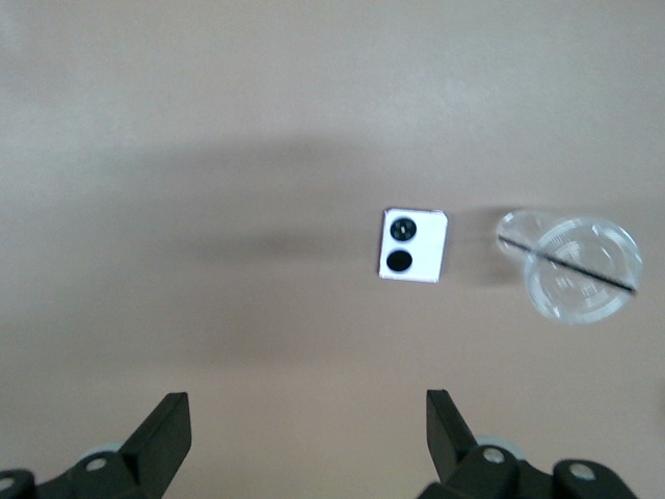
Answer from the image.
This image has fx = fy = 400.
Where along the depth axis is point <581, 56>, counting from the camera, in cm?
Approximately 43.0 cm.

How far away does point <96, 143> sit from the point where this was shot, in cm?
Approximately 49.1 cm.

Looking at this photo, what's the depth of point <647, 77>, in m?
Approximately 0.431 m.

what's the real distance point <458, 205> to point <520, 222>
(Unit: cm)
Approximately 7.8 cm.

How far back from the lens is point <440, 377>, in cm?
Approximately 55.7 cm.

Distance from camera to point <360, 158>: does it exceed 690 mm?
No.

